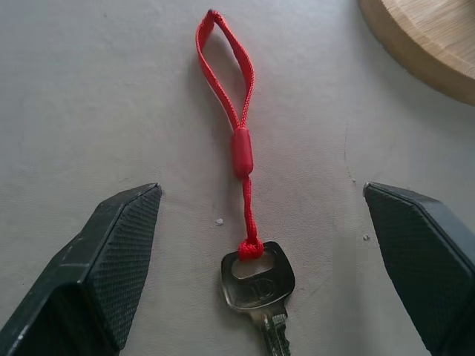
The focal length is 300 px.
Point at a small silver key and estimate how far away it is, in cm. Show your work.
Location: (257, 296)
Edges: (225, 298), (285, 298)
Apparent span = 285 - 225 = 60 px
Actual span ≈ 2.0 cm
Depth = focal length × actual span / apparent span = 300 × 2.0 / 60 = 10.0 cm
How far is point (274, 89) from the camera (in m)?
0.125
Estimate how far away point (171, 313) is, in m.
0.095
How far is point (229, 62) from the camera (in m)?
0.126
